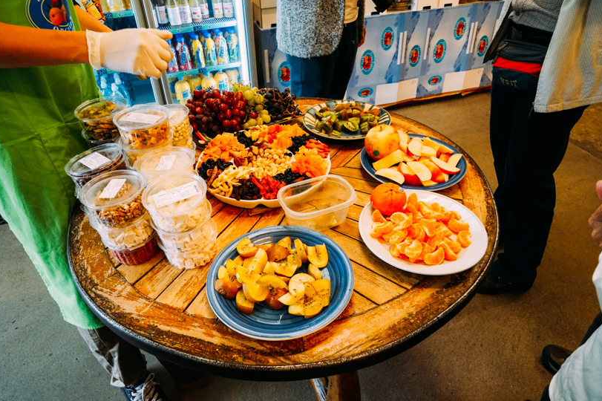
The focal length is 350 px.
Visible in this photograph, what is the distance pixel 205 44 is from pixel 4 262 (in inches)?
88.0

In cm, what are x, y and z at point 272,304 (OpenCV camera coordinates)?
(-7, 26, 86)

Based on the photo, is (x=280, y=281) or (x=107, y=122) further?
(x=107, y=122)

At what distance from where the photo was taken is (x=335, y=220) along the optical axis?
1.14m

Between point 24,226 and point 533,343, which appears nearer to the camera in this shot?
point 24,226

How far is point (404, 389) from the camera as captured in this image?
5.46ft

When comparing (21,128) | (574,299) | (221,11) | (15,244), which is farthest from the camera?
(221,11)

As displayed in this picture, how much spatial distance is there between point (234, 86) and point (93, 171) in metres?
1.00

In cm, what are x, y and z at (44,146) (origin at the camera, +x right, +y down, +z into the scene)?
(-82, -17, 111)

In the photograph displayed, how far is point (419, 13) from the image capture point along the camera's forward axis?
350 centimetres

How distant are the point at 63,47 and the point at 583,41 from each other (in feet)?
5.86

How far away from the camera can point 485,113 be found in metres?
3.99

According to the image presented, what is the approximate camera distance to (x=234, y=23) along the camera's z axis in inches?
117

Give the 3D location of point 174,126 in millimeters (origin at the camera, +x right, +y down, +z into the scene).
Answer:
(-486, -285, 1331)

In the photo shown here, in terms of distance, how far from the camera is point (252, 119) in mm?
1680

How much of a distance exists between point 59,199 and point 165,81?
1.98m

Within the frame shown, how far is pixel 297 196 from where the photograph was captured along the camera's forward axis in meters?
1.17

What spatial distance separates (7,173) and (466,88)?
15.1 ft

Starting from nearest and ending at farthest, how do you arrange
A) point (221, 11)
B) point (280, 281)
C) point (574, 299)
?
point (280, 281) → point (574, 299) → point (221, 11)

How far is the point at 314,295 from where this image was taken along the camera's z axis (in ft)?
2.78

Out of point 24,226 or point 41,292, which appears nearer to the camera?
point 24,226

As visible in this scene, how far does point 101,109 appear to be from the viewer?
1.23 m

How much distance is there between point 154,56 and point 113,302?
792 mm
